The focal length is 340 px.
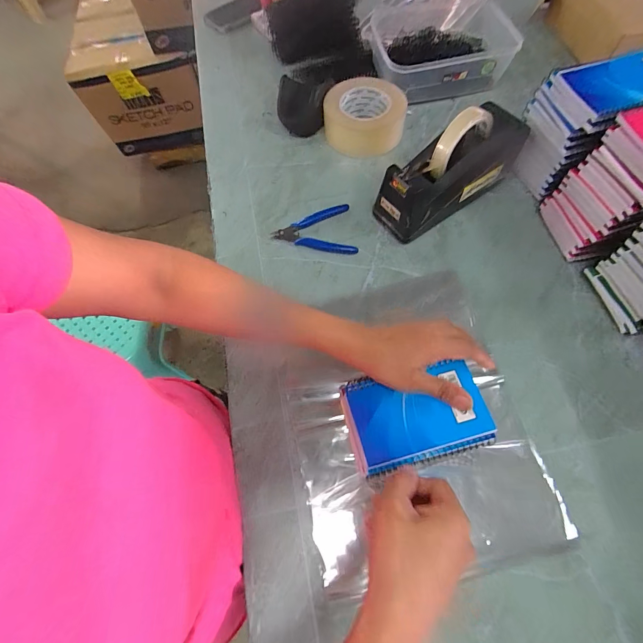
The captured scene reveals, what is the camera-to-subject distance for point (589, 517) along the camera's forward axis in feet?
1.143

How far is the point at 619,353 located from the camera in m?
0.421

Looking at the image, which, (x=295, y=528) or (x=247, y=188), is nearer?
(x=295, y=528)

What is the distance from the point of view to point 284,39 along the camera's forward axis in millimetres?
684

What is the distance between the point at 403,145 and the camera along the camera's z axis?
23.05 inches

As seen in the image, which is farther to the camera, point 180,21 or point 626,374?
point 180,21

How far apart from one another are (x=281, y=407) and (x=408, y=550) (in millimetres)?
222

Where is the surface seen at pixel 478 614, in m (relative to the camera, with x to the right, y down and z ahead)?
(0.146, 0.273, 0.316)

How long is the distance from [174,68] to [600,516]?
5.880 feet

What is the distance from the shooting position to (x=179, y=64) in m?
1.332

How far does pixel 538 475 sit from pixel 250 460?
1.032 feet

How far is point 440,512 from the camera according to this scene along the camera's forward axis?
0.764 ft

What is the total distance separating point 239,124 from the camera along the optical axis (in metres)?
0.627

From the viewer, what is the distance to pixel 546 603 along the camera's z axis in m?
0.321

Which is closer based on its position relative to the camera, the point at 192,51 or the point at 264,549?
the point at 264,549

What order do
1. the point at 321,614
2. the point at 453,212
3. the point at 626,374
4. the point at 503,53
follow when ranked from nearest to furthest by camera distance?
1. the point at 321,614
2. the point at 626,374
3. the point at 453,212
4. the point at 503,53

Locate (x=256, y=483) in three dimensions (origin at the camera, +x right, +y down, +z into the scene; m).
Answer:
(-0.071, 0.179, 0.373)

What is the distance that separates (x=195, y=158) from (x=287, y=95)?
55.94 inches

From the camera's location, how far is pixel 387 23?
0.715m

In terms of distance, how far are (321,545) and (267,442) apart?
4.64 inches

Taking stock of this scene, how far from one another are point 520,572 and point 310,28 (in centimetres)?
91.6

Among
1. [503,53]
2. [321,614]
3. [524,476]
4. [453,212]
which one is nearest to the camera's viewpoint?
[321,614]

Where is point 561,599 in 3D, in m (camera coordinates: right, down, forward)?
(0.228, 0.264, 0.323)
